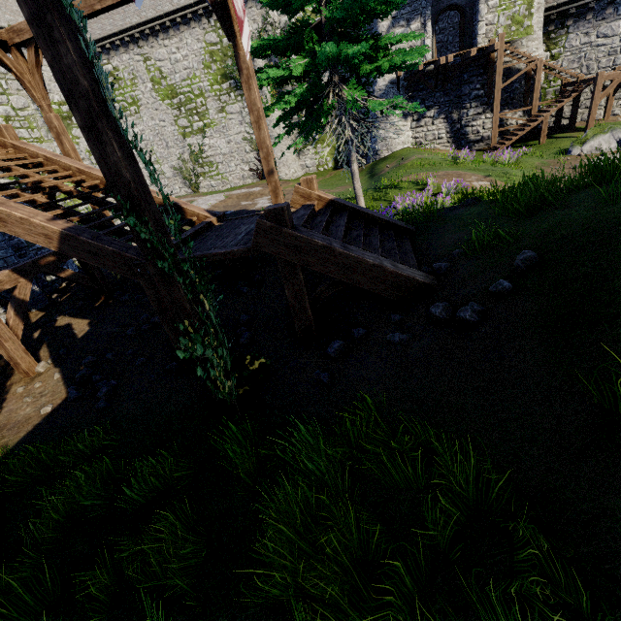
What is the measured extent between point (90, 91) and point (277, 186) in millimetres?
6074

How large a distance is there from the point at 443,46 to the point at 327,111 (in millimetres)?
26109

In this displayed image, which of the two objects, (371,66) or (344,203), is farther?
(371,66)

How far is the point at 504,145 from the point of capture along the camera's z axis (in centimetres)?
2072

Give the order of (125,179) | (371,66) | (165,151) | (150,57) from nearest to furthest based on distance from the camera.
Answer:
(125,179) < (371,66) < (150,57) < (165,151)

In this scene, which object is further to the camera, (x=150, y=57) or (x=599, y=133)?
(x=150, y=57)

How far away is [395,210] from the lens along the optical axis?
12438mm

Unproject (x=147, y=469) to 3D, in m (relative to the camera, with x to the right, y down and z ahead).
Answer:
(-2.46, 2.39, 4.68)

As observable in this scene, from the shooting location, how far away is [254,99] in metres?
7.91

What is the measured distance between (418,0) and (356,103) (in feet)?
60.4

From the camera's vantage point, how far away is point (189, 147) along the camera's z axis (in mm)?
29859

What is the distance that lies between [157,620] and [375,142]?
27.9 meters

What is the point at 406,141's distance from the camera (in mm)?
24078

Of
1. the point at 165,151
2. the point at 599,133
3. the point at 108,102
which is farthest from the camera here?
the point at 165,151

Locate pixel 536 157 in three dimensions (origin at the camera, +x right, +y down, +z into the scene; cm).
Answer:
(1294, -877, 1781)

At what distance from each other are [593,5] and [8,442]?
118 ft

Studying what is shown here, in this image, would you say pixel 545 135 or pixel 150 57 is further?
pixel 150 57

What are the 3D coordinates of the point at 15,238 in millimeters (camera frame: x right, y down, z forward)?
(-10408, -2546, 10938)

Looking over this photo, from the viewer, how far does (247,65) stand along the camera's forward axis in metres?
7.56

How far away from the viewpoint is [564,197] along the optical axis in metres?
5.19

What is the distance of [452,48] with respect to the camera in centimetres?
2705

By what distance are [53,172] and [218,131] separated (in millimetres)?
24357

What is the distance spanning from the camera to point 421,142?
24078 mm
